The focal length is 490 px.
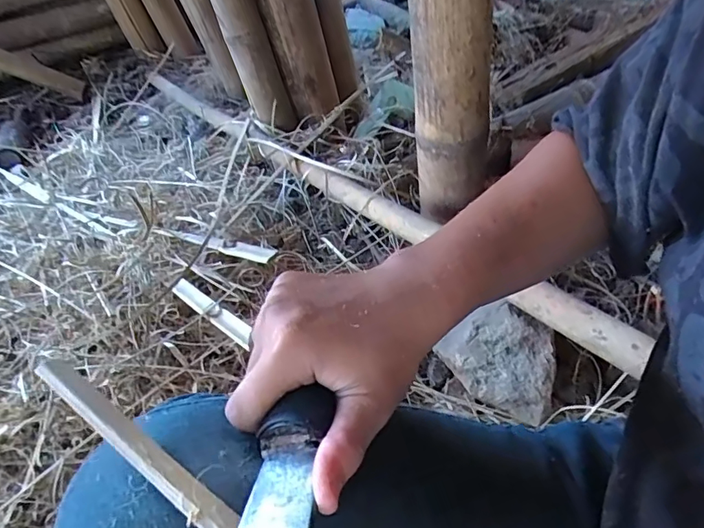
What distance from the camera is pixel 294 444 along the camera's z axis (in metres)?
0.214

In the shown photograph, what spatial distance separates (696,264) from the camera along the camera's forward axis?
23.2cm

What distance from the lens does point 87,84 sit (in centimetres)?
160.0

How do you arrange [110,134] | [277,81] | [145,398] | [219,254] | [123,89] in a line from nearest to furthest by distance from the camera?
[145,398], [219,254], [277,81], [110,134], [123,89]

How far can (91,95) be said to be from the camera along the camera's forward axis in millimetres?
1588

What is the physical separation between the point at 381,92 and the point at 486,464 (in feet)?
3.259

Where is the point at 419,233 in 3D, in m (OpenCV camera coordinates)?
(0.091, -0.041, 0.665)

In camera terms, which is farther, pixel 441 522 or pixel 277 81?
pixel 277 81

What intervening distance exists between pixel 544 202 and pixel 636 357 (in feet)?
0.767

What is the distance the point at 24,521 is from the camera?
557 millimetres

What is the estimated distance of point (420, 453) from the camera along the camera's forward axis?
11.49 inches

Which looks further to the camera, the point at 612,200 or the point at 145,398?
the point at 145,398

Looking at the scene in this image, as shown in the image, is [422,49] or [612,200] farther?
[422,49]

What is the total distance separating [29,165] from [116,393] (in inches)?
38.72

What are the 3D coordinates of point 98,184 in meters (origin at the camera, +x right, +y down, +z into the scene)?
(-0.524, -0.164, 1.014)

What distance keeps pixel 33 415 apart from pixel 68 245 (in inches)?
11.87

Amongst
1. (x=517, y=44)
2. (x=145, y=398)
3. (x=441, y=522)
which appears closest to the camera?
(x=441, y=522)

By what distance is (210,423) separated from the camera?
0.765 ft

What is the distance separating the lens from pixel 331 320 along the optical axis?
0.233 m

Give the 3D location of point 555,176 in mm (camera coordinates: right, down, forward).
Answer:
(135, -58, 327)

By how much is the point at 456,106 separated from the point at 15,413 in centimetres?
64.7

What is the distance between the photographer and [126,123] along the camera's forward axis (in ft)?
4.818
